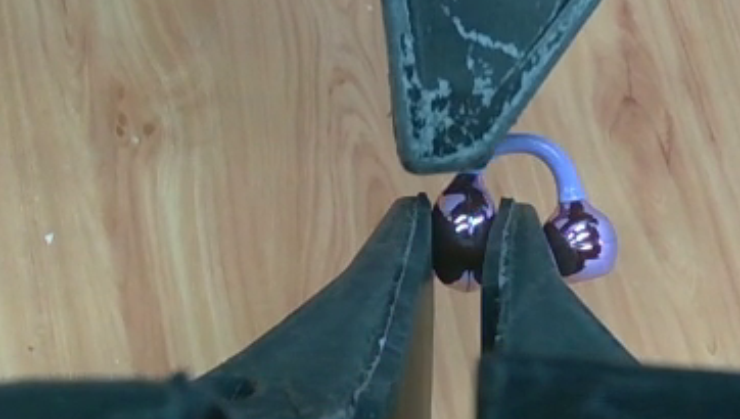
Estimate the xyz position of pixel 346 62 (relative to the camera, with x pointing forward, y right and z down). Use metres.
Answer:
(0.424, -0.010, -0.071)

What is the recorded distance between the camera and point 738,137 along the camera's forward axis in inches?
20.69

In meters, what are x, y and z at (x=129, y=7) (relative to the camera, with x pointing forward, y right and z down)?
(0.387, -0.102, -0.088)

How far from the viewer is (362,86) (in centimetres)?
42.5

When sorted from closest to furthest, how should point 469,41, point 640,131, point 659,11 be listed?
point 469,41, point 640,131, point 659,11

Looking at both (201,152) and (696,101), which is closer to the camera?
(201,152)

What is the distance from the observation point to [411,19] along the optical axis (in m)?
0.122

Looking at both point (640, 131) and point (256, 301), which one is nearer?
point (256, 301)

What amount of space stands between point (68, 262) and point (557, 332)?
296 mm

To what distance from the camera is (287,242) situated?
389 millimetres

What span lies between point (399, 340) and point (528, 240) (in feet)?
0.118

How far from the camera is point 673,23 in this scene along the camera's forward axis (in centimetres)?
52.8

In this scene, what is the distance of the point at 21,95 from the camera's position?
0.360 m

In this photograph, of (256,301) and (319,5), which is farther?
(319,5)

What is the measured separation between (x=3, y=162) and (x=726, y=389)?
13.94 inches

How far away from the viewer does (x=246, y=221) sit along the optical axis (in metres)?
0.384

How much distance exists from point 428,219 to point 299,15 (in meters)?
0.305

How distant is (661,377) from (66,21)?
37.7 centimetres

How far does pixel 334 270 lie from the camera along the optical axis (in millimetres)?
395

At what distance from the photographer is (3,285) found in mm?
342

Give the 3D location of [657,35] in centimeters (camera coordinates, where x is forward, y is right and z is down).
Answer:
(51.9, 17.8, -10.7)

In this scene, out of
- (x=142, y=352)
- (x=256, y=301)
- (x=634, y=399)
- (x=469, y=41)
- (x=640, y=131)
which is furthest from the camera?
(x=640, y=131)

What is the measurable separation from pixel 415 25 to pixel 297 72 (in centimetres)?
29.5
